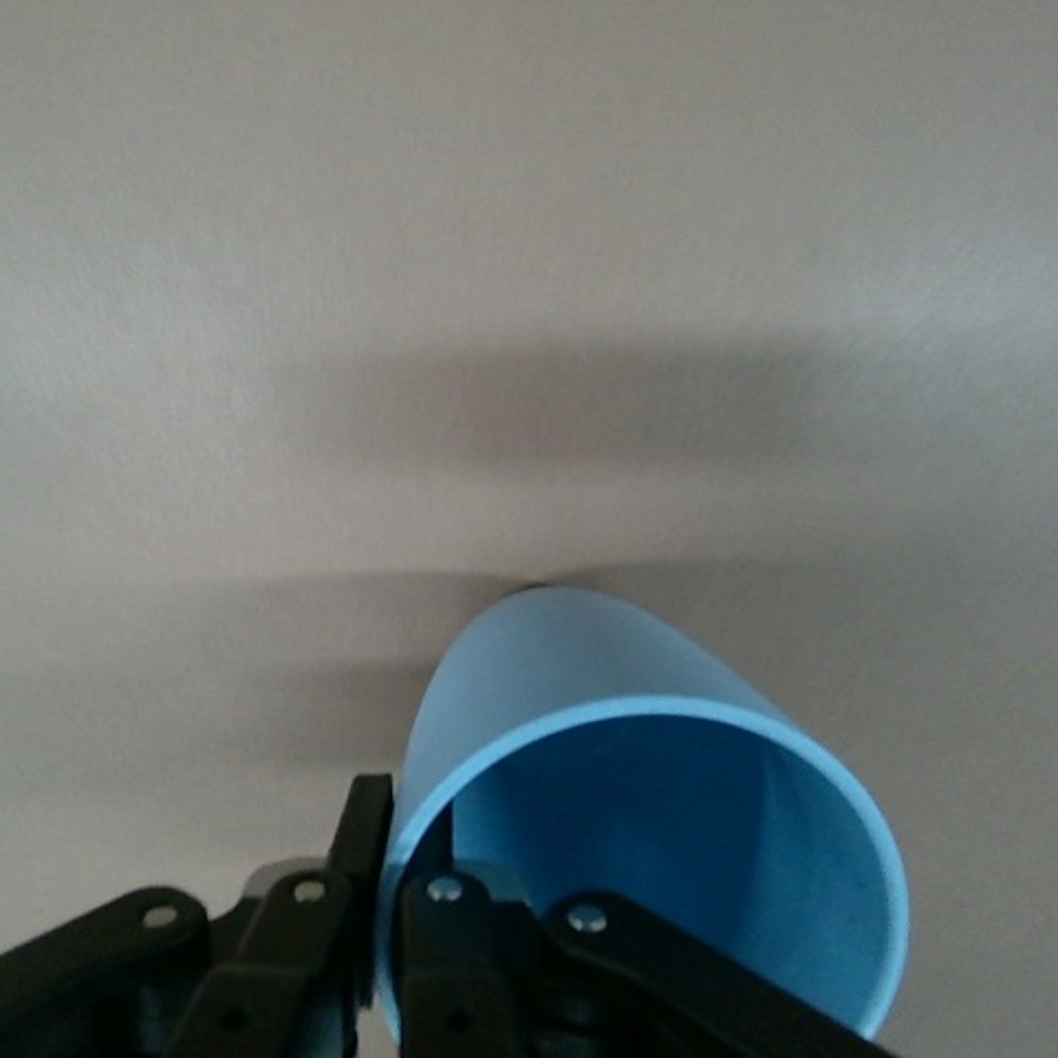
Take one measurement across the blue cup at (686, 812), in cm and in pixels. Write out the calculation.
Actual size ≈ 7.1 cm
Endpoints: (397, 807), (882, 816)
Size in the image = √((882 − 397)² + (816 − 807)²) = 485 px
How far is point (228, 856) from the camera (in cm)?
23.9
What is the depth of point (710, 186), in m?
0.208
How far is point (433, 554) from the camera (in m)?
0.224
